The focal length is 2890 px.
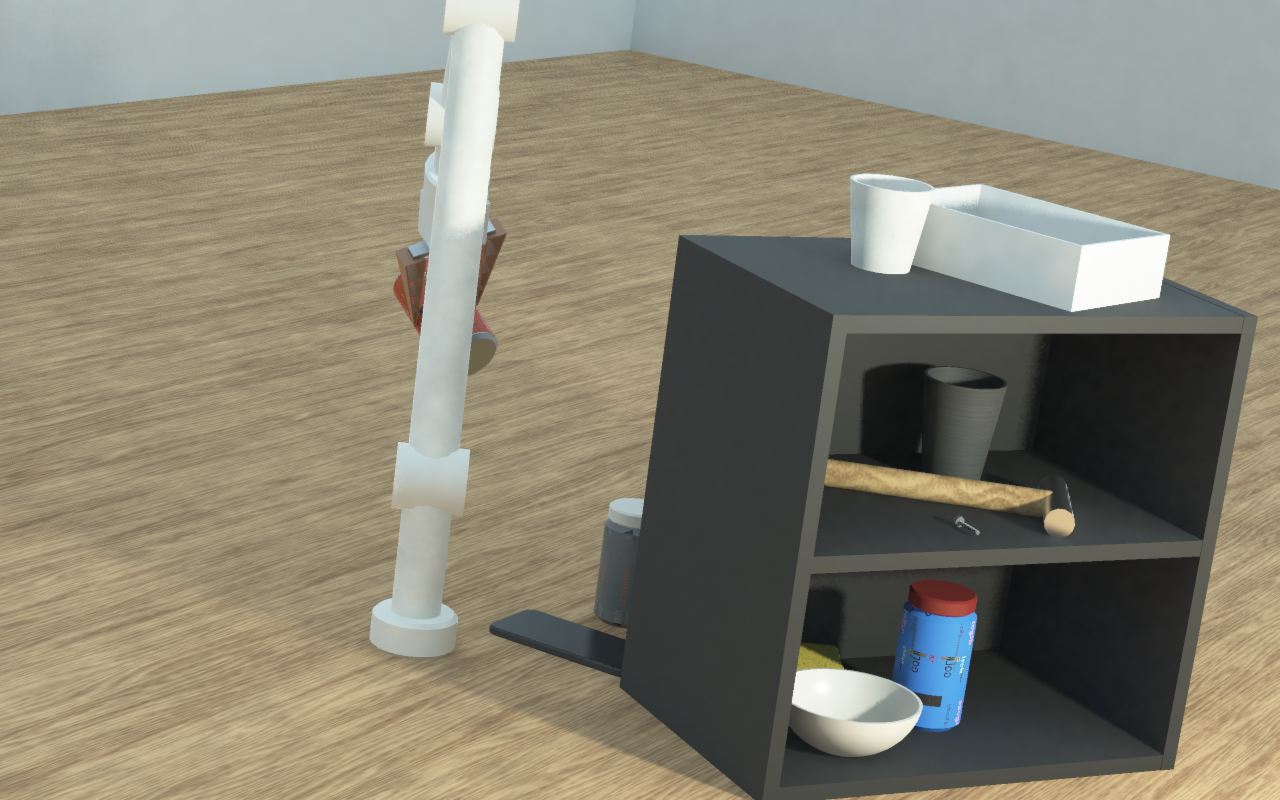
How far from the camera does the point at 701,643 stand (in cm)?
254.0

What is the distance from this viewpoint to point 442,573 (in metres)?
2.688

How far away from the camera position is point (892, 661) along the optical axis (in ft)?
9.178

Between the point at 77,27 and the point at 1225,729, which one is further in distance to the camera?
the point at 77,27

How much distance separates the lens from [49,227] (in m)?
4.190

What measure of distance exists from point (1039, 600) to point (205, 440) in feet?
3.287

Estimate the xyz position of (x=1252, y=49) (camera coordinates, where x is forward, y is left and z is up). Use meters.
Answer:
(5.877, -1.244, 0.712)

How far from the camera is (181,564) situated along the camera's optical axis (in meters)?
2.855

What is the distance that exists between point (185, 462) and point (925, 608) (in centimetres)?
96.1

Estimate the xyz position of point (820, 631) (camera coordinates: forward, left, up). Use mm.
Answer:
(2766, -173, -221)

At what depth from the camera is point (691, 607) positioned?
255.6 cm

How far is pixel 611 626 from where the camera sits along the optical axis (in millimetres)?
2838

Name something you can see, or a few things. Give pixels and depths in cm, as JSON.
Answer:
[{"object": "hammer", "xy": [960, 492], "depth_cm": 258.4}, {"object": "cup", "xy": [959, 420], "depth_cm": 262.9}]

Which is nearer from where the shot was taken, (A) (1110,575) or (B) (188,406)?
(A) (1110,575)

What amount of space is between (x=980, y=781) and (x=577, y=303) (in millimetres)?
1706

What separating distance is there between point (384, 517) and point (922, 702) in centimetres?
72.0

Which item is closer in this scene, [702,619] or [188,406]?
[702,619]

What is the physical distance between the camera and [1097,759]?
2613 mm
